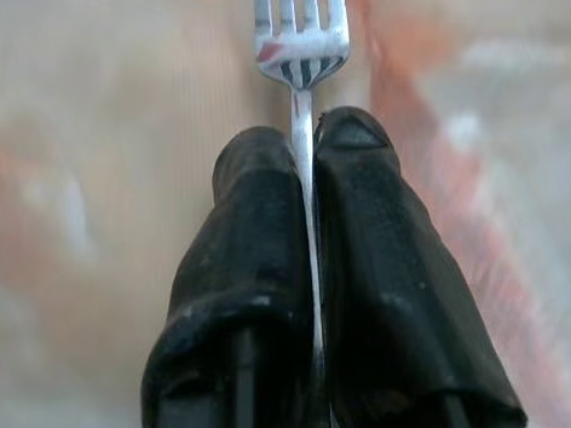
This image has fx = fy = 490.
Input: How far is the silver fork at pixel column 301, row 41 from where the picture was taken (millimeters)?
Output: 122
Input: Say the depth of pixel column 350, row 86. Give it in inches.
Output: 5
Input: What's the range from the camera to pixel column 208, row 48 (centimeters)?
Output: 14
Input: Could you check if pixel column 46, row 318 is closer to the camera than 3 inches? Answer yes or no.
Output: No.
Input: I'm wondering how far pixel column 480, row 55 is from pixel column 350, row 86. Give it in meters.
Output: 0.04
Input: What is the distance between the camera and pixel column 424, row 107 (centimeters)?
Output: 12
